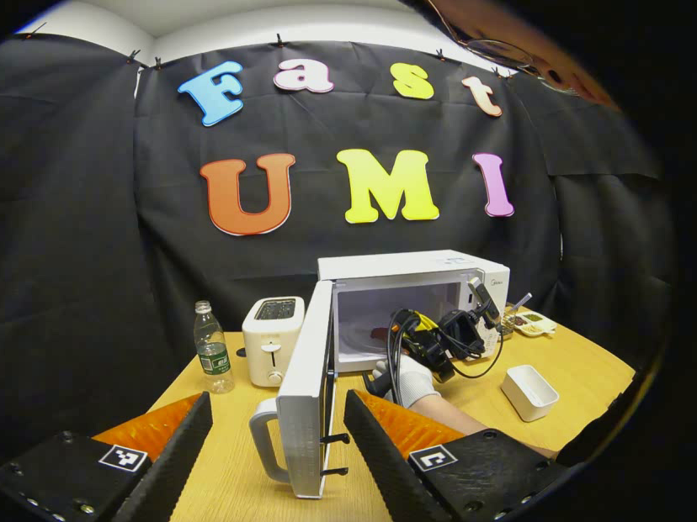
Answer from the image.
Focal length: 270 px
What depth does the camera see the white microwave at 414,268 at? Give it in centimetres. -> 53
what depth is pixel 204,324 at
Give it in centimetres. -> 41
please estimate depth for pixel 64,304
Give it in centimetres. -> 37
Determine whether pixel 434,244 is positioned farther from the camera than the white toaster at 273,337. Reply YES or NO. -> YES
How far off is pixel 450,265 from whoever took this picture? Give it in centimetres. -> 56
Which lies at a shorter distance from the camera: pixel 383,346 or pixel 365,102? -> pixel 383,346
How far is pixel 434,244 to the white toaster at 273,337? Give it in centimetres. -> 69
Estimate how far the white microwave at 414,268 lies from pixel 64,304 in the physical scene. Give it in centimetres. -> 84
